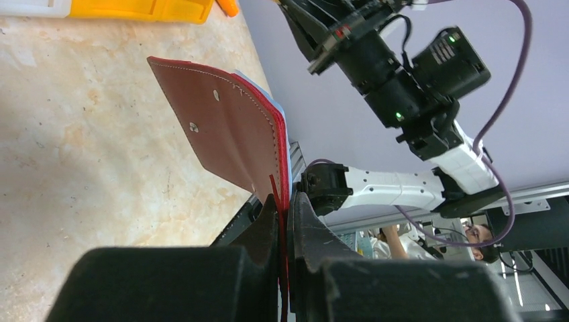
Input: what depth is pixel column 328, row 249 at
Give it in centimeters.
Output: About 8.2 cm
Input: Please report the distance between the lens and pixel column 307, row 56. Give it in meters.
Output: About 0.341 m
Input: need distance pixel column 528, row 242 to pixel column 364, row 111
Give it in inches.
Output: About 23.9 in
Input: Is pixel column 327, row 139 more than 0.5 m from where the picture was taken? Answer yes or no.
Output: Yes
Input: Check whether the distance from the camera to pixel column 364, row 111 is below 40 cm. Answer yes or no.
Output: No
